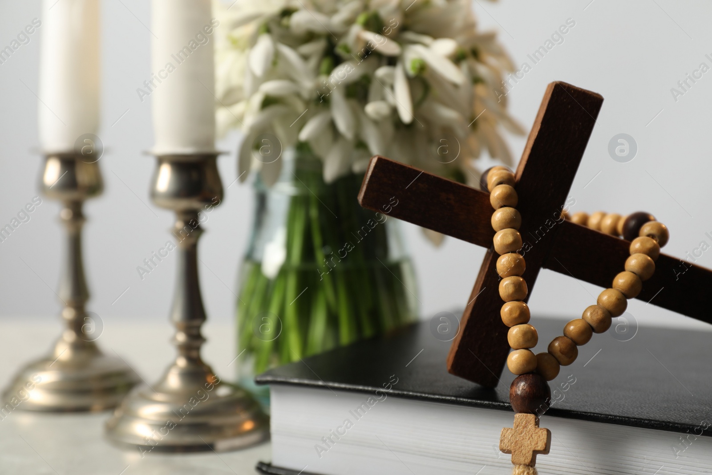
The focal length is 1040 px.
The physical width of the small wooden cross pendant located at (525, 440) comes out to 1.7cm.
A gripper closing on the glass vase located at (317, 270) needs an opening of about 8.1cm.
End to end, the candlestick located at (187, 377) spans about 11.9cm.
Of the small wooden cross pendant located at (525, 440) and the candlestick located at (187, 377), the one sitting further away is the candlestick.
